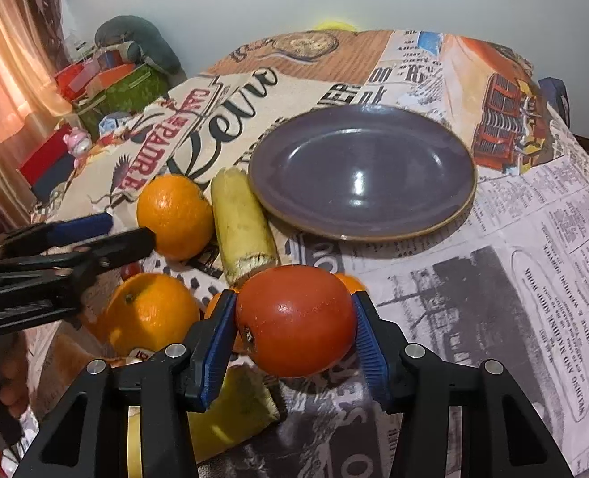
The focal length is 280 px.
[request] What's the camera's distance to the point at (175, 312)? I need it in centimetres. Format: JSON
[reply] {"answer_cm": 14.0}
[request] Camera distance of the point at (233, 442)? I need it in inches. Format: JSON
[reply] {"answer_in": 4.1}
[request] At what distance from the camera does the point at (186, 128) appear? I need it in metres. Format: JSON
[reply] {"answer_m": 0.353}
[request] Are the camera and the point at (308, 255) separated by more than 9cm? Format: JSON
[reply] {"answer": true}
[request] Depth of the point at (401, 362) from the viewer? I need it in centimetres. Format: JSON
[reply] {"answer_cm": 7.2}
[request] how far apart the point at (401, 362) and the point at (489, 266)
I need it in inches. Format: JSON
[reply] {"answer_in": 5.1}
